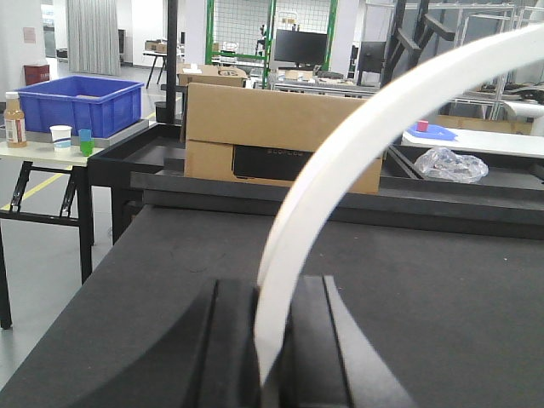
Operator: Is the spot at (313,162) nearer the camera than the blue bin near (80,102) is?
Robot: yes
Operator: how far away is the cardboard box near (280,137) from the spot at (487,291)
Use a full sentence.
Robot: The straight-line distance between the spot at (487,291) and the cardboard box near (280,137) is 51.5 centimeters.
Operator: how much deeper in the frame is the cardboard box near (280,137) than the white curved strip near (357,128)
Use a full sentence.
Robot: Measured from the camera, the cardboard box near (280,137) sits behind the white curved strip near (357,128) by 87.7 centimeters.
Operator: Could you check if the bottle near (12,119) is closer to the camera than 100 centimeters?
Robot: no
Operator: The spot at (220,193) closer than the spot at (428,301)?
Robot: no
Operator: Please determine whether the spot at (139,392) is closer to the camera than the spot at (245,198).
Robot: yes
